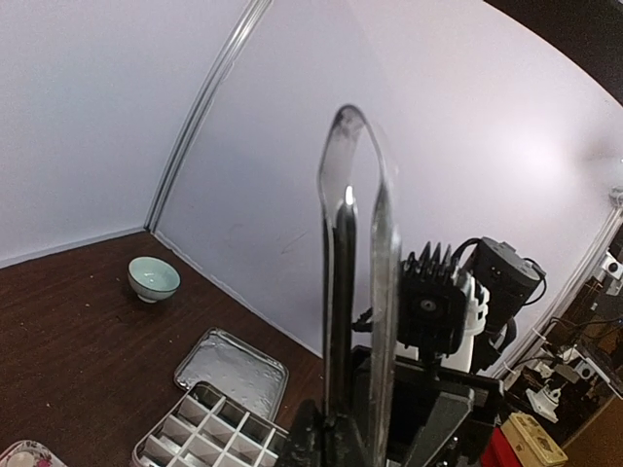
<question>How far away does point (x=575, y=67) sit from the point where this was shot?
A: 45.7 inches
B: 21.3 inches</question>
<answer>B</answer>
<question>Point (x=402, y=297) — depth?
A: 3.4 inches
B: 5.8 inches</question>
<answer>B</answer>
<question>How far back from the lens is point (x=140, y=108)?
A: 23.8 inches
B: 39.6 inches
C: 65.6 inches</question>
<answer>A</answer>
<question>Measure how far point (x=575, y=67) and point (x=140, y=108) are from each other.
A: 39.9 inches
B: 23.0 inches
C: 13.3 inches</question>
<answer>A</answer>
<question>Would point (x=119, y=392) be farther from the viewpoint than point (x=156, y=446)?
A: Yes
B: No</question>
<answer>A</answer>
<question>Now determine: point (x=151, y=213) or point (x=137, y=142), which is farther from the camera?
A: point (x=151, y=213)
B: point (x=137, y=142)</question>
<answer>A</answer>
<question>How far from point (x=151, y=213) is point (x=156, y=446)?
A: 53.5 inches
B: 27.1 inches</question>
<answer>B</answer>
